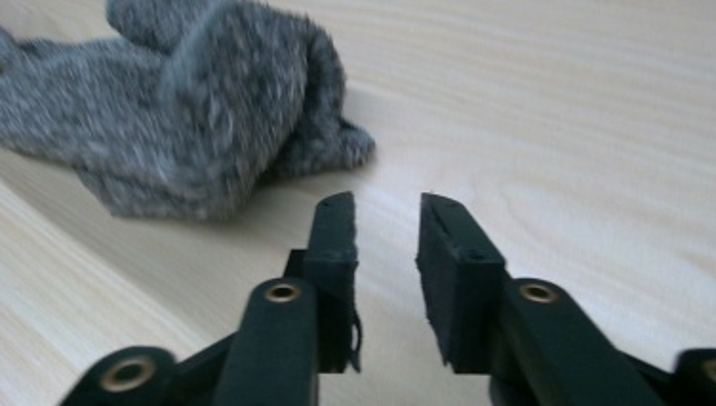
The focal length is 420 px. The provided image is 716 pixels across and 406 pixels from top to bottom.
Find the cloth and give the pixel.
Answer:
(168, 105)

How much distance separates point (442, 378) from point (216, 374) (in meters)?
0.096

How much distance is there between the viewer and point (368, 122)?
20.9 cm

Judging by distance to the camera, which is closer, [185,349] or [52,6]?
[185,349]

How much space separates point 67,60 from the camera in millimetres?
192

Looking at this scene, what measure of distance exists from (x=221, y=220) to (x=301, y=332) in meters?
0.135

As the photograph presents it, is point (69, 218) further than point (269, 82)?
Yes

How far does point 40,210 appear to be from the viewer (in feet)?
0.662

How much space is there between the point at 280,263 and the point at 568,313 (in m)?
0.123

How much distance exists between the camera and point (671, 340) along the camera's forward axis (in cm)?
13.9

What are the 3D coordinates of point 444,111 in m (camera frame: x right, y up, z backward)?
(0.043, 0.046, -0.208)

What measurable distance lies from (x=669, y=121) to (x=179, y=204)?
0.733 ft

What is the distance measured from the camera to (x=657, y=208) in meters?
0.166

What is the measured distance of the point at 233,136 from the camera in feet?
0.490

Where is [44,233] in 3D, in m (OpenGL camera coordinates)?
(-0.149, -0.015, -0.193)

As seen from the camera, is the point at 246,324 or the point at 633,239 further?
the point at 633,239

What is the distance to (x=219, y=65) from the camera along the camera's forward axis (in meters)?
0.143

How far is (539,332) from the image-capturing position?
6.1 centimetres
